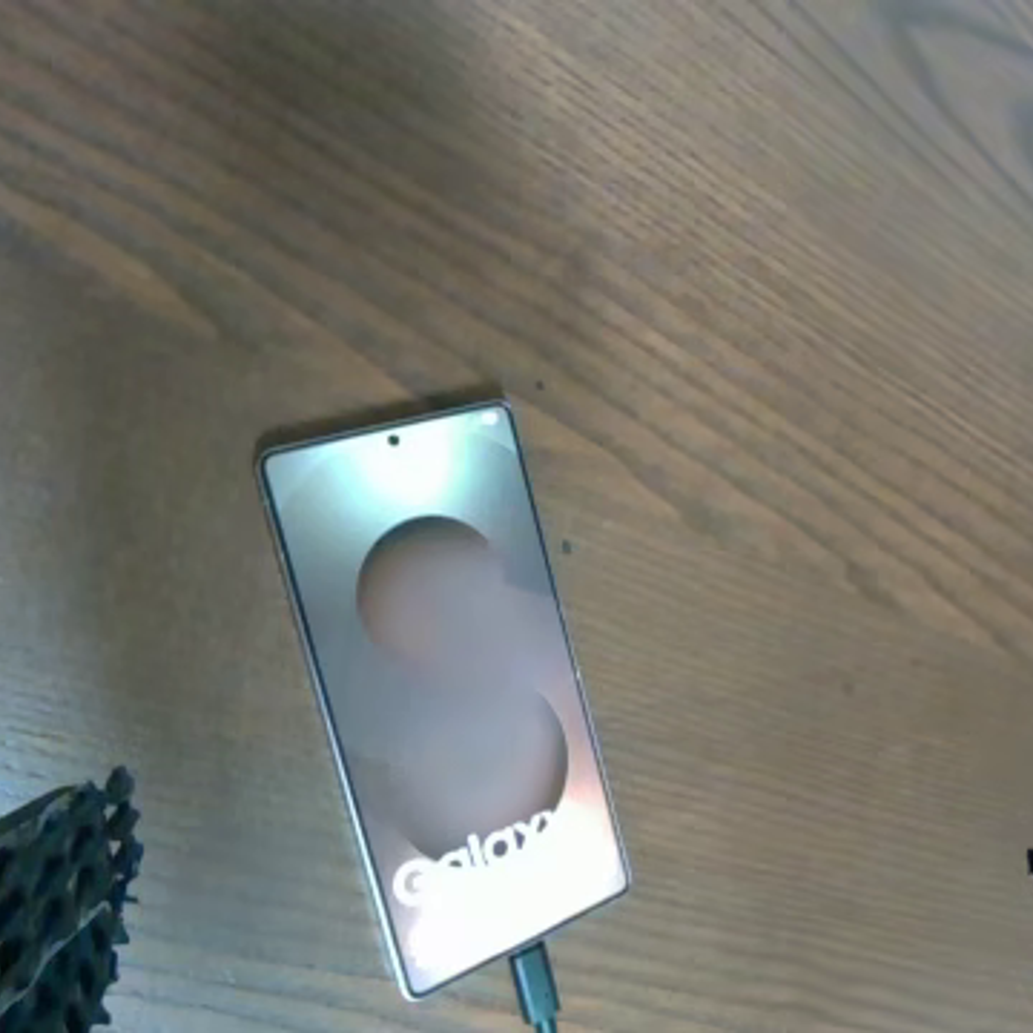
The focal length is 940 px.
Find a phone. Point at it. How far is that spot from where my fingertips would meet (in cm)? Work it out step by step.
Where the fingertips would meet: pixel (600, 848), depth ≈ 9.5 cm
Phone: pixel (446, 678), depth ≈ 27.3 cm
Forward = object depth - fingertip depth = 27.3 - 9.5 = 17.8 cm
Right of the fingertips ≈ -4.7 cm
Down from the fingertips ≈ 1.3 cm
Total distance = sqrt(forward^2 + right^2 + down^2) = sqrt(17.8^2 + (-4.7)^2 + 1.3^2) = 18.5 cm
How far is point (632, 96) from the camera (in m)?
0.329
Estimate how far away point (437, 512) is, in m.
0.273
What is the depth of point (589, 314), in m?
0.315
